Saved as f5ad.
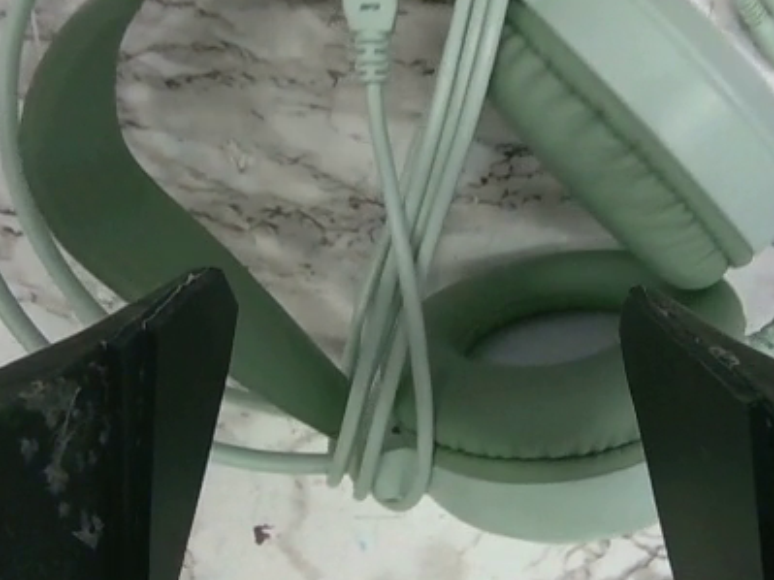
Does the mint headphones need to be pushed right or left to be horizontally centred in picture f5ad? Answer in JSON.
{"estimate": "left"}
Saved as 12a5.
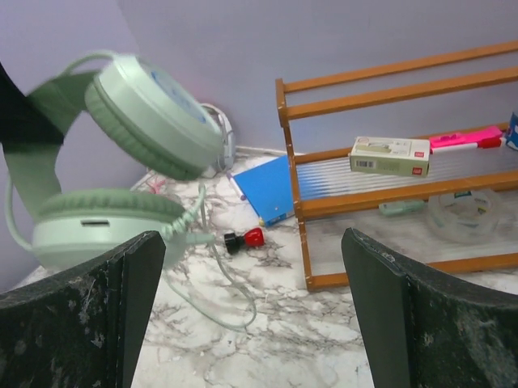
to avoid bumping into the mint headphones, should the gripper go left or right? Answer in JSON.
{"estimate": "right"}
